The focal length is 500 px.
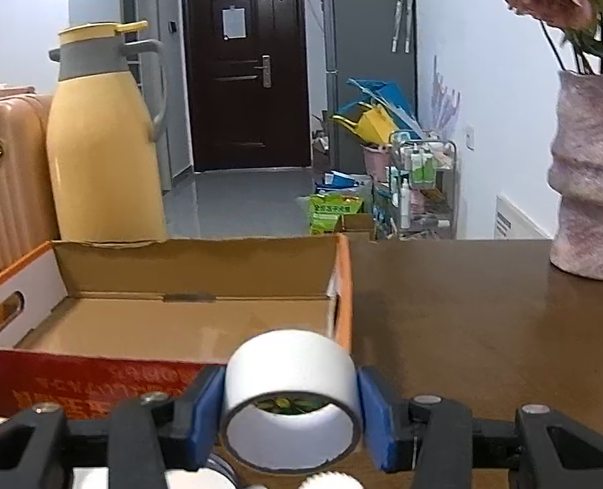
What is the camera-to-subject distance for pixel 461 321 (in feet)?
1.508

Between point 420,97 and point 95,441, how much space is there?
294.4 cm

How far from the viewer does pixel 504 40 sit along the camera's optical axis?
1.367 metres

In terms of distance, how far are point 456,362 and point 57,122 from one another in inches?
19.87

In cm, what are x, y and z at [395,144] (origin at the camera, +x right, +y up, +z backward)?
(43.8, 46.8, -227.6)

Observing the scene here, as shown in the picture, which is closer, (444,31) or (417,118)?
(444,31)

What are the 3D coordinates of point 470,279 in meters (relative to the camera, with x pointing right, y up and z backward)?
(0.194, -0.040, -0.550)

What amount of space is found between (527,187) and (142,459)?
54.81 inches

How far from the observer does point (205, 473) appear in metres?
0.283

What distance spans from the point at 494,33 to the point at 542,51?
0.407m

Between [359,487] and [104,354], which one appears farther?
[104,354]

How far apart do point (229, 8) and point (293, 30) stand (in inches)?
26.05

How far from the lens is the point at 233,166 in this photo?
193.37 inches

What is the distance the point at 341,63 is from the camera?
2920mm

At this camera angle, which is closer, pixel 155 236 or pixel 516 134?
pixel 155 236

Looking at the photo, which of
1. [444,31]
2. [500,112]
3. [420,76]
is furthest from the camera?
[420,76]

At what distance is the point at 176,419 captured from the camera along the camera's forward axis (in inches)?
3.88

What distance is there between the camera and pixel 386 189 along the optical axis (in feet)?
8.149

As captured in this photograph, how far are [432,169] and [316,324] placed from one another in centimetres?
162.9

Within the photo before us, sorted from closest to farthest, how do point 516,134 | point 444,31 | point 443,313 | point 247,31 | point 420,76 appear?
point 443,313 → point 516,134 → point 444,31 → point 420,76 → point 247,31

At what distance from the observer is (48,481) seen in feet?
0.215

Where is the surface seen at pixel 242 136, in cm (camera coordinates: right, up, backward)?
(-57.3, 105.7, -478.2)

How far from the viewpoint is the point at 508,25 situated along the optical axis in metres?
1.314
